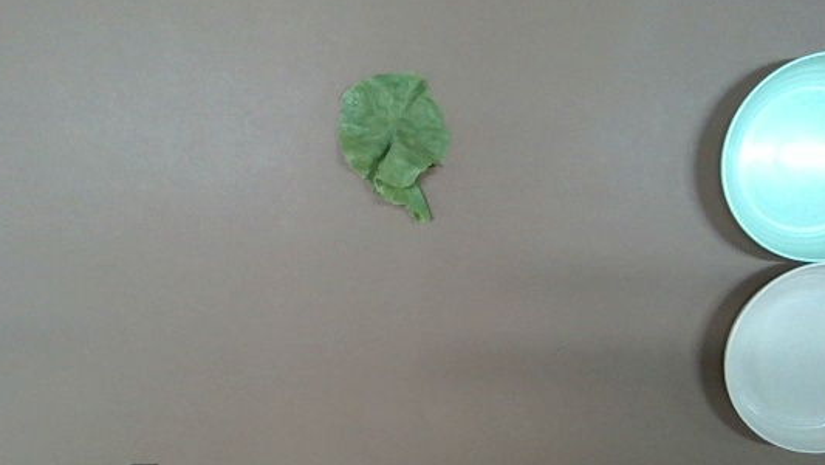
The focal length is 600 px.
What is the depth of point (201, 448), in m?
0.645
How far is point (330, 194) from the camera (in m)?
0.607
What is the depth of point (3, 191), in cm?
61.3
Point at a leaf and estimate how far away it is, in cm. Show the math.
Position in the image: (393, 130)
Edges: (393, 73), (393, 202)
Apparent size = 202 - 73 = 129 px
True size ≈ 12.5 cm
Distance = focal length × true size / apparent size = 600 × 12.5 / 129 = 58.1 cm
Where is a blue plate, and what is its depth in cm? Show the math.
Position in the image: (796, 138)
Edges: (794, 61), (794, 258)
Apparent size = 258 - 61 = 197 px
True size ≈ 18.8 cm
Distance = focal length × true size / apparent size = 600 × 18.8 / 197 = 57.3 cm
